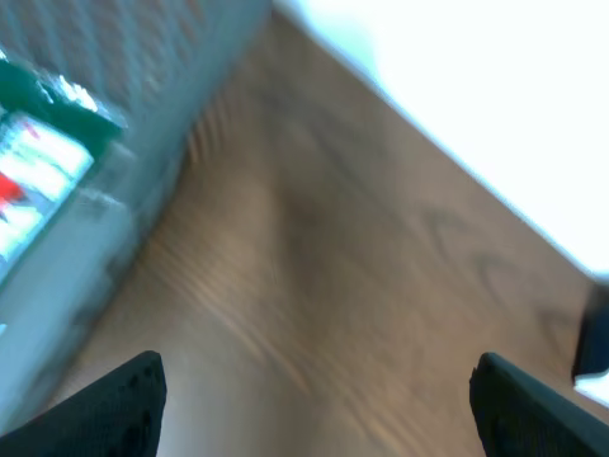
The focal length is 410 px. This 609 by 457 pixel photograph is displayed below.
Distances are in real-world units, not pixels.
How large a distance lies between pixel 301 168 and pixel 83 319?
0.266m

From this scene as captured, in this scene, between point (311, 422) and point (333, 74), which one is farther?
point (333, 74)

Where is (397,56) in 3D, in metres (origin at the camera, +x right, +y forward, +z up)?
(0.108, 0.474, 0.199)

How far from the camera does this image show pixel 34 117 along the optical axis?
37.2 centimetres

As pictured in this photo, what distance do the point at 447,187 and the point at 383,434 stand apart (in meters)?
0.300

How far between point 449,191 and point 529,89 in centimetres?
15.3

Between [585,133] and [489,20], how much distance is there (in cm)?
14.9

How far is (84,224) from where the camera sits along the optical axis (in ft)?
1.188

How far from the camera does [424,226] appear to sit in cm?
49.6

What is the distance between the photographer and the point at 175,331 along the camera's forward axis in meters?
0.395

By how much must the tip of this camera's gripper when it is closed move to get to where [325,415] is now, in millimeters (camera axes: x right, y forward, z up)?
(20, 319, -155)

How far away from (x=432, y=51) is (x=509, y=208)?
235 mm

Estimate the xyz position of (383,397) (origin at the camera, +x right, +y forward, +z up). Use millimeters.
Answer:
(85, 435, -180)

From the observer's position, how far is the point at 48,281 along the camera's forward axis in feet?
1.127

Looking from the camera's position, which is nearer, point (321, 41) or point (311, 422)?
point (311, 422)

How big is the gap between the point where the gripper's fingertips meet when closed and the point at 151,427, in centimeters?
3.9

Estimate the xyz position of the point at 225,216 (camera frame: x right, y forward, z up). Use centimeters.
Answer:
(-8.3, 43.4, 1.3)

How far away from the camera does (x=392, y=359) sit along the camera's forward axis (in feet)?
1.467

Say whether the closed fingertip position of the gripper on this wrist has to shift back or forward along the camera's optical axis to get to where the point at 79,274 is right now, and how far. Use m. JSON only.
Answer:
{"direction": "forward", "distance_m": 0.254}

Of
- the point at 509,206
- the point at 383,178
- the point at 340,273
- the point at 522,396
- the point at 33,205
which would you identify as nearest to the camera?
the point at 522,396

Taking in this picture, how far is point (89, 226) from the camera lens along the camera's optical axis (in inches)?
14.27

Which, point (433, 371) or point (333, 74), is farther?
point (333, 74)

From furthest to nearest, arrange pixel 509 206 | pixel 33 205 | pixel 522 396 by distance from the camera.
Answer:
pixel 509 206 > pixel 33 205 > pixel 522 396

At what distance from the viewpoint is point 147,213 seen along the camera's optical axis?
1.359ft

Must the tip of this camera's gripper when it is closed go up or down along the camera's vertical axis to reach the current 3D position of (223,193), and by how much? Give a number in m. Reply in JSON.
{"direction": "up", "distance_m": 0.071}

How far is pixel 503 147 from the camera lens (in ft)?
1.567

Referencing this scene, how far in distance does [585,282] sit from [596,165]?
20.3 cm
